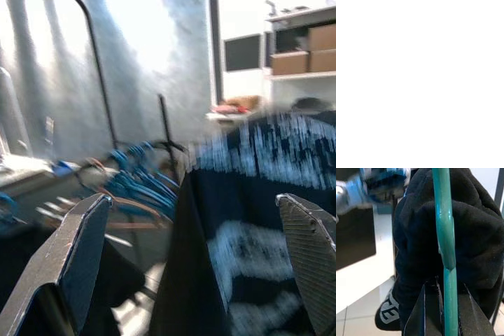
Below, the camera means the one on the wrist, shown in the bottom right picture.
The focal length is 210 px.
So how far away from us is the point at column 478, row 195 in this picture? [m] 0.113
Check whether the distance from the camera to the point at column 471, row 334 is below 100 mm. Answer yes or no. yes
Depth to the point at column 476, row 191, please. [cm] 11.2
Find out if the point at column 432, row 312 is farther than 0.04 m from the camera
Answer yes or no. yes
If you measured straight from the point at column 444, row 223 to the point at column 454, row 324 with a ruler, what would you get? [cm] 3.4
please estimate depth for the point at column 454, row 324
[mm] 67
